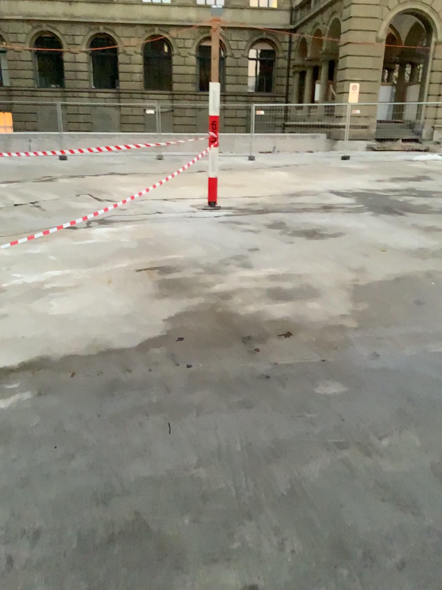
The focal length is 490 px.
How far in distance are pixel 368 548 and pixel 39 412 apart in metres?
1.73

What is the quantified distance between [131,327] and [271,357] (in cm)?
111

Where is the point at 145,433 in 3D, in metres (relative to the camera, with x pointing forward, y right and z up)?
(2.42, -0.37, -0.72)

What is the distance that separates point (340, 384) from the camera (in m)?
2.83

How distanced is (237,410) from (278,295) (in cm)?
181

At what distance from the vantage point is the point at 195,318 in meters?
3.79

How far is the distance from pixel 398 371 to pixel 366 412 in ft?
1.75

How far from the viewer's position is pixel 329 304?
4062 mm

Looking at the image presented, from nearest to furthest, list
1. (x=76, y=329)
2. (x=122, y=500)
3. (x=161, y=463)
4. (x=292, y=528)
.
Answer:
1. (x=292, y=528)
2. (x=122, y=500)
3. (x=161, y=463)
4. (x=76, y=329)

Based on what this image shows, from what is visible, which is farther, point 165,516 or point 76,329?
point 76,329

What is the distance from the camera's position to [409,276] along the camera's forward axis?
4.70m

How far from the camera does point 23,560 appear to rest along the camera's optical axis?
172cm

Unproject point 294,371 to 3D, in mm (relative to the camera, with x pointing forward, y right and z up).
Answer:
(2994, 457, -505)

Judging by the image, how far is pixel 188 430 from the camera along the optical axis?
2436mm

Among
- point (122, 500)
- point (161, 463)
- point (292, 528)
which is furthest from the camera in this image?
point (161, 463)

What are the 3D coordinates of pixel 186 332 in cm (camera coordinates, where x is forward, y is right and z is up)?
(356, -24, -32)

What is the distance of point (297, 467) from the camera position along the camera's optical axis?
7.09ft

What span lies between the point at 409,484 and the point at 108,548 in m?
1.24

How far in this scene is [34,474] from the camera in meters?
2.14

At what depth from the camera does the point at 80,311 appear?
12.9 ft

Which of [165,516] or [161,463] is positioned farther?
[161,463]

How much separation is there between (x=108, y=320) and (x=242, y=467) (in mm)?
1944
